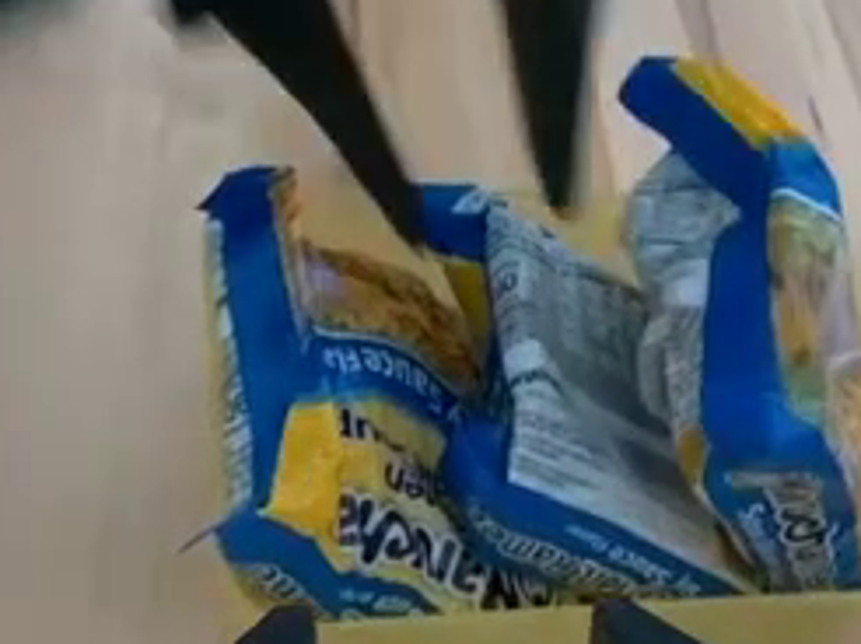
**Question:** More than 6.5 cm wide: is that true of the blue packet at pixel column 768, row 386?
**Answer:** No

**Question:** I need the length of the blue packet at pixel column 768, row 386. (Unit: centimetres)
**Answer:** Around 13.0 cm

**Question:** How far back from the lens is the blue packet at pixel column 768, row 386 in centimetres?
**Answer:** Around 23.7 cm

